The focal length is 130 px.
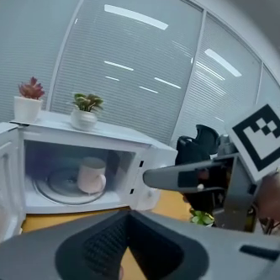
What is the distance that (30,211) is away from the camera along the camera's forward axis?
0.227 m

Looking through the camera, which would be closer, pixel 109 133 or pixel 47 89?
pixel 109 133

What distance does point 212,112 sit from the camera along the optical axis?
1.210m

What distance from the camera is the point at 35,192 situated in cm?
27.6

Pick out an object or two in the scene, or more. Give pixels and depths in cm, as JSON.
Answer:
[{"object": "pale pink cup", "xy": [91, 176], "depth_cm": 33.8}]

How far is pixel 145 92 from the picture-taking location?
100.9 cm

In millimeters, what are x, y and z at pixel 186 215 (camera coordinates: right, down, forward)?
(203, 320, 477)

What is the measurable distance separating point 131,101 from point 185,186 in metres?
0.940

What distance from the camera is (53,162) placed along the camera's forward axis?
1.479 ft

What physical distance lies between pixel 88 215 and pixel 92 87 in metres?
0.878

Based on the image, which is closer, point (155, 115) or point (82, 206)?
point (82, 206)

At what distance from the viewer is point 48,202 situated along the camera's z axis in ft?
0.873

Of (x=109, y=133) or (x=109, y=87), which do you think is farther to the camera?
(x=109, y=87)

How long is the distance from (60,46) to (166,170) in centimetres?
115.5

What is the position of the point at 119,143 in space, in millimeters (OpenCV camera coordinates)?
(-51, 8, 319)

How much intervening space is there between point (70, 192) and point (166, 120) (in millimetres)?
955

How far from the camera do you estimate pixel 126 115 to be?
101.9 centimetres

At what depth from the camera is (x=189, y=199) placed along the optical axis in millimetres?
181
